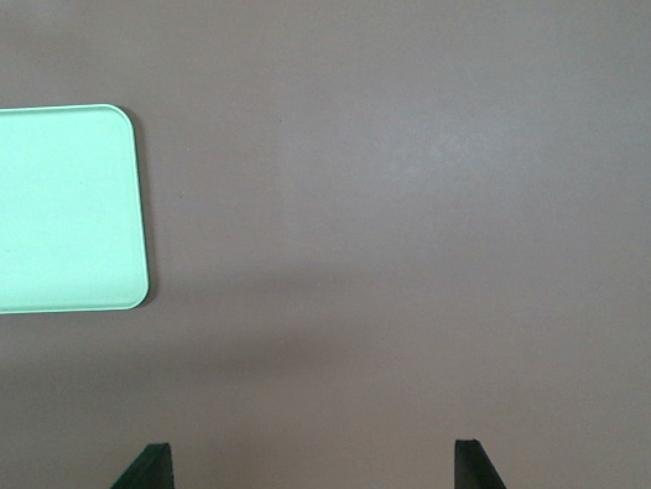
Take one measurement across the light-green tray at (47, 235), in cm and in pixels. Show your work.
Actual span ~ 26.7 cm
Opposite edges: (40, 108), (48, 311)
Span in the image = sqrt((48 - 40)**2 + (311 - 108)**2) = 203 px
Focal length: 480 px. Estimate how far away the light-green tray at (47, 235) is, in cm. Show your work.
Distance = focal length * actual span / span in the image = 480 * 26.7 / 203 = 63.1 cm
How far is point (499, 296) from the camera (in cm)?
63.4
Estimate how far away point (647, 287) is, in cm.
62.7
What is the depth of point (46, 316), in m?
0.655
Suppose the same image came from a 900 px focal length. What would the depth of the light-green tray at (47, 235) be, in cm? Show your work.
Distance = focal length * actual span / span in the image = 900 * 26.7 / 203 = 118.4 cm
